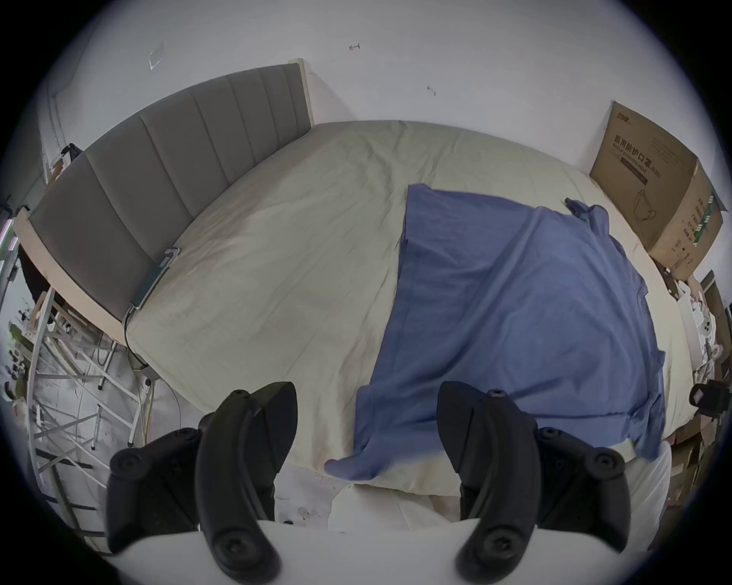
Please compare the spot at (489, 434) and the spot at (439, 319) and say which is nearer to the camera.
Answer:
spot at (489, 434)
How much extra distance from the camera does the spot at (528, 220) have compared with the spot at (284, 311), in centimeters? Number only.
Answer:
8.3
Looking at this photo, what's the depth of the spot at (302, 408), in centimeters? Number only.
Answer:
19.2
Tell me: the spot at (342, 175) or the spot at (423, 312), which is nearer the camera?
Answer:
spot at (423, 312)
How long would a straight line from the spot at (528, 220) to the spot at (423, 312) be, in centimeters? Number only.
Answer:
32.4
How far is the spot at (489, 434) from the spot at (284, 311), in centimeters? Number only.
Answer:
25.1
